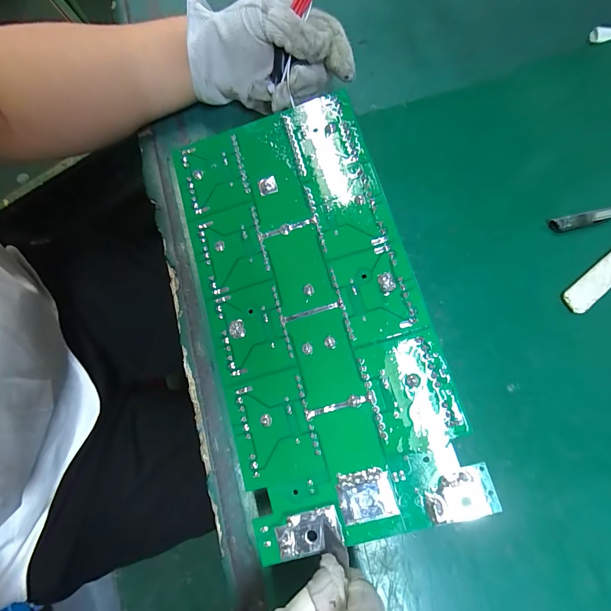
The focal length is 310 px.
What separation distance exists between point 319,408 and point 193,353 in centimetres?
11.8

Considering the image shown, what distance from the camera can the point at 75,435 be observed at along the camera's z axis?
1.005 ft

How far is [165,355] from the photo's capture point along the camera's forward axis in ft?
1.191

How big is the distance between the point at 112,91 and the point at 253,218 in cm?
19.1

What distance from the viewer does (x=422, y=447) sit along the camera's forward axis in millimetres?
179

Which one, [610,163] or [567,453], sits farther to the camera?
[610,163]

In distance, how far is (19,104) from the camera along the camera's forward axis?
25.3cm

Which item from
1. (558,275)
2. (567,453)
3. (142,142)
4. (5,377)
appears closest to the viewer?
(5,377)

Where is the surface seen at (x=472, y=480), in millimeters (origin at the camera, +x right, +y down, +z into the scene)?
(93, 98, 171)

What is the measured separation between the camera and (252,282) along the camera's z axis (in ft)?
0.683

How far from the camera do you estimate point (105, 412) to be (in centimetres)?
34.6

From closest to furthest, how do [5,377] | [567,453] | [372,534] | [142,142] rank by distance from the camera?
[372,534] → [5,377] → [567,453] → [142,142]

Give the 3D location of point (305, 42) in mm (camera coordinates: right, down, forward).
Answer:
(0, -193, 225)

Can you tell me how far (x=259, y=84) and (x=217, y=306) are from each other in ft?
0.626

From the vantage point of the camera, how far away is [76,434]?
12.07 inches

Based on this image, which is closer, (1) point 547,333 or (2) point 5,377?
(2) point 5,377

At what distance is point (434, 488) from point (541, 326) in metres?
0.167

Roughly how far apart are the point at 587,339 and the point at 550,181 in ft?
1.300

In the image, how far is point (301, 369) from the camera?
0.194m

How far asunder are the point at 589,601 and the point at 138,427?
1.359 feet

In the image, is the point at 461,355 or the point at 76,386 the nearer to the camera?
the point at 461,355

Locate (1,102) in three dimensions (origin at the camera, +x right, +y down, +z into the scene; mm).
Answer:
(-246, -164, 248)

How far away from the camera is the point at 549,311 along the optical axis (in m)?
0.254
